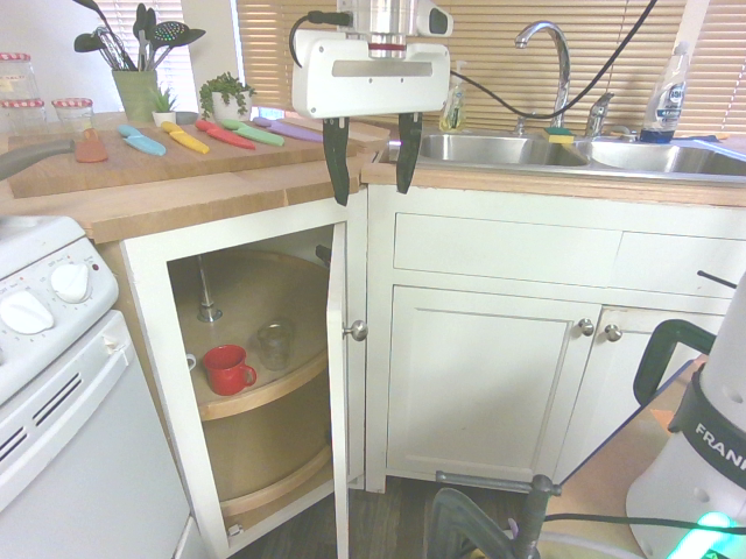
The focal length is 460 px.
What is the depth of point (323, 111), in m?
0.460
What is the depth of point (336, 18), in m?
0.446
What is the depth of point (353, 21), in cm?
44.8
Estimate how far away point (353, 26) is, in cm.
45.0
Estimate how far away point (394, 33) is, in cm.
45.0
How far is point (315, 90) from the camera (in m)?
0.446
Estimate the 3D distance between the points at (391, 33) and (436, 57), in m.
0.092
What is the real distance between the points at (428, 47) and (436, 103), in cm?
6.7
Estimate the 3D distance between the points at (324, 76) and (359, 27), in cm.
5.9
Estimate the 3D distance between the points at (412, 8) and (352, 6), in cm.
5.9
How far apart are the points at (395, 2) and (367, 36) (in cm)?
4.1
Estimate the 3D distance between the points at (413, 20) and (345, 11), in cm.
6.8
